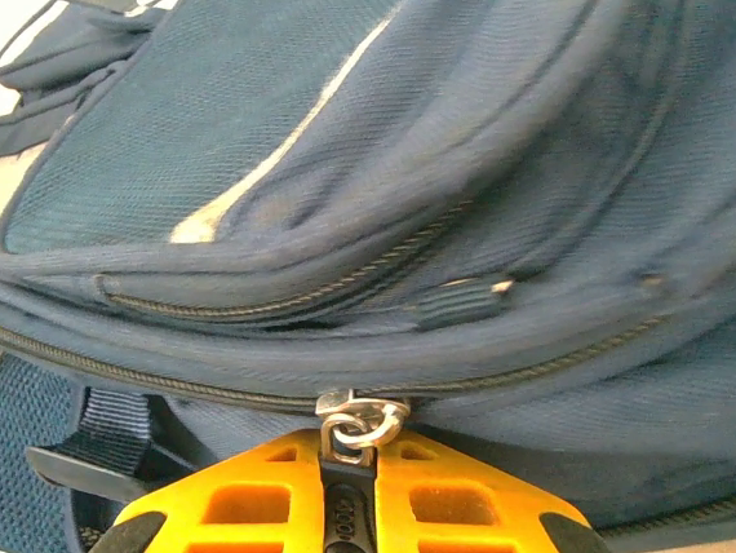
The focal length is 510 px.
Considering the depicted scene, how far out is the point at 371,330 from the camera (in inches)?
3.45

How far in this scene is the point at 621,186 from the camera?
82mm

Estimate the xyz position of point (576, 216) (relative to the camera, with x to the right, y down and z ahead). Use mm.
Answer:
(33, -10, 81)

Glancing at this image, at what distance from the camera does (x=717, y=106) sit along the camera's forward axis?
82mm

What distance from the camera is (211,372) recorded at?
0.09 metres

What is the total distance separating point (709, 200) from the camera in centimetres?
7.9

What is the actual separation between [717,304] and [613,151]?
0.092ft

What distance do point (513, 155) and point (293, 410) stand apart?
0.06 m

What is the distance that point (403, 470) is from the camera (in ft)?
0.24

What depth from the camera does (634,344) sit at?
0.258 feet

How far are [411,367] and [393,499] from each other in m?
0.02

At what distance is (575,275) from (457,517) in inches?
1.60

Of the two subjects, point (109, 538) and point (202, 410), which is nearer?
point (109, 538)

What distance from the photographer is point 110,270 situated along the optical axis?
0.309 ft

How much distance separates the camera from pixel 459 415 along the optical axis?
8.8 centimetres

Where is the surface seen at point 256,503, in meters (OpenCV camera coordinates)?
(-0.016, 0.033, 0.072)

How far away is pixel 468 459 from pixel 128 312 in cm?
6.7

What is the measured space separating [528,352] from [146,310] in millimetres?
68

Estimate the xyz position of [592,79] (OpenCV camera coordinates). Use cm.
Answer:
(3.5, -3.1, 7.8)
